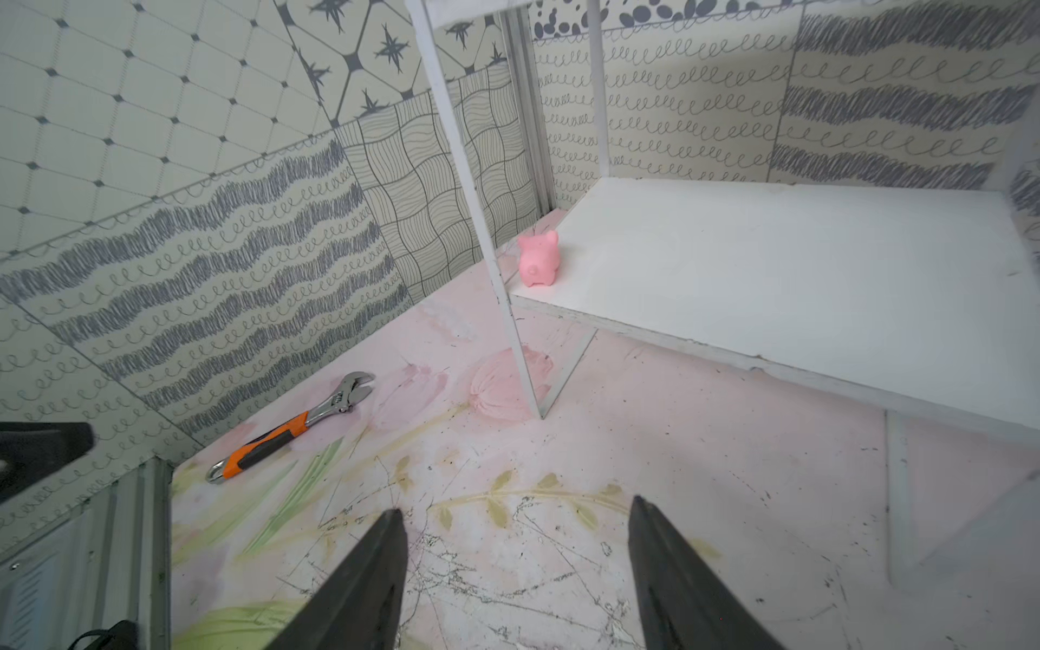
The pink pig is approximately 1.2 in in width.
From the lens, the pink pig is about 10.8 in away.
